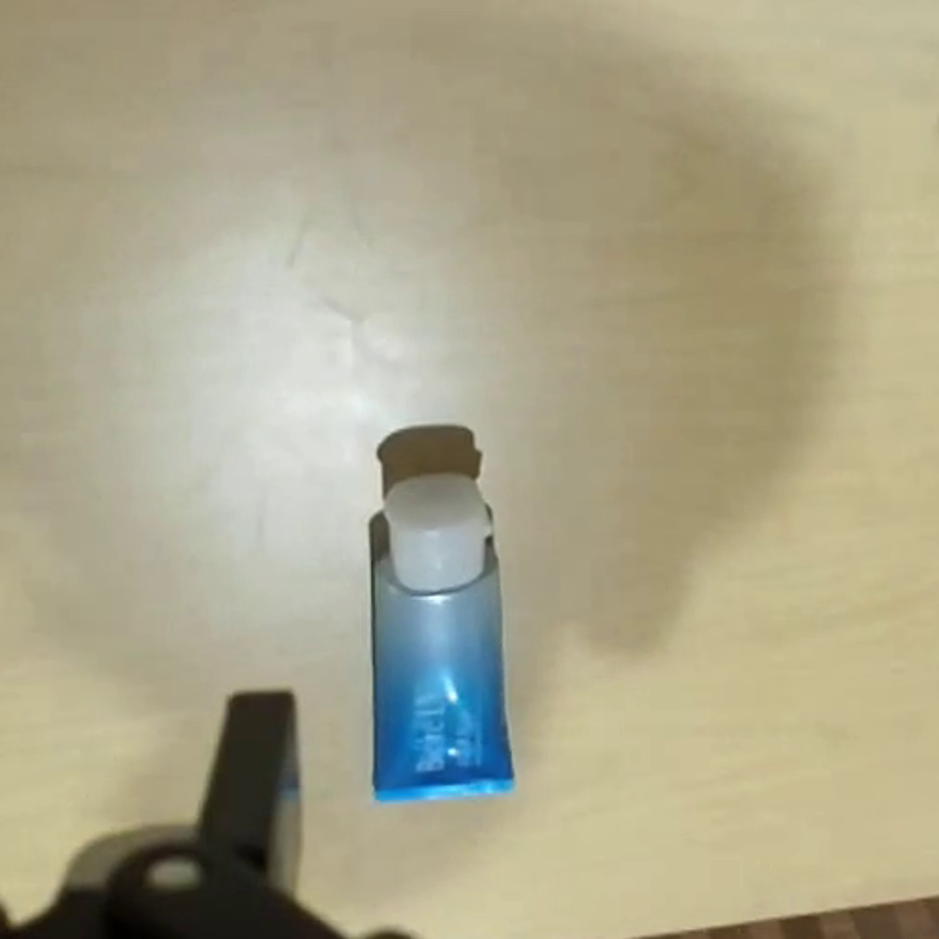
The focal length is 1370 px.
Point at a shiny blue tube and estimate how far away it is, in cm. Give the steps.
Location: (432, 626)
Endpoints: (374, 679), (503, 670)
Span in pixels = √((503 - 374)² + (679 - 670)²) = 129 px
Actual span ≈ 4.4 cm
Distance = focal length · actual span / span in pixels = 1370 · 4.4 / 129 = 46.7 cm
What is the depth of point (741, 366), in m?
0.427
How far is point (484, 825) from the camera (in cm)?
55.5
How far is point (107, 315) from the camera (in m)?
0.386
